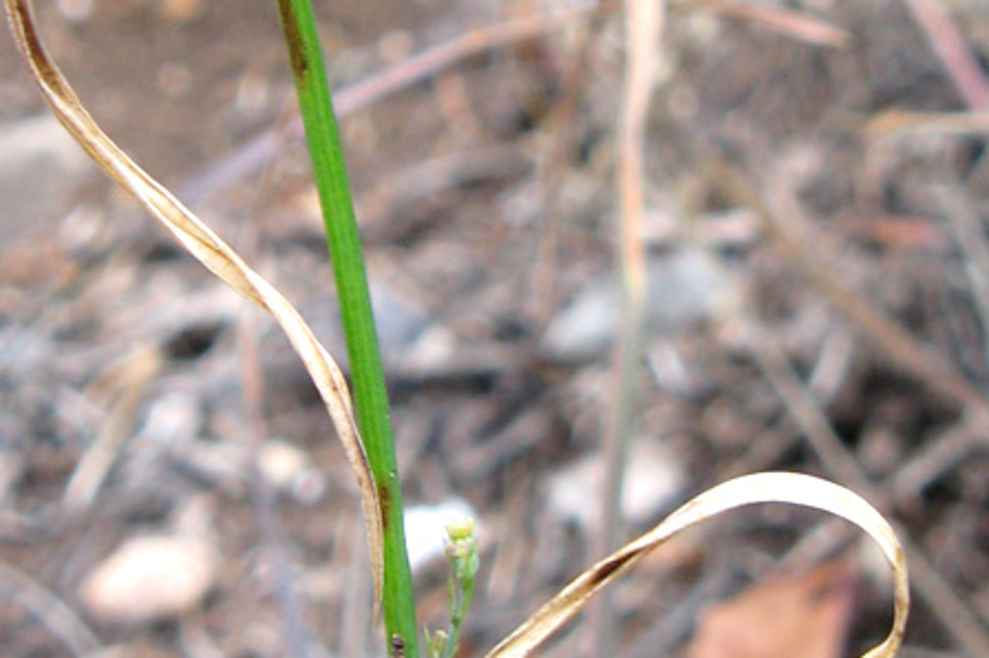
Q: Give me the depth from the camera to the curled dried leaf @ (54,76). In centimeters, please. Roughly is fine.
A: 24 cm
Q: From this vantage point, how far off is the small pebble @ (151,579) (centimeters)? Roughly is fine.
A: 46 cm
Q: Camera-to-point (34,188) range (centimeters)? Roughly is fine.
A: 58 cm
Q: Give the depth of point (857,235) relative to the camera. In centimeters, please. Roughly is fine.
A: 49 cm
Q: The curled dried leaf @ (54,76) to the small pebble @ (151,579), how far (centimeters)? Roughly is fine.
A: 24 cm
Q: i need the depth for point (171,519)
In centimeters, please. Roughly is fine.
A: 48 cm
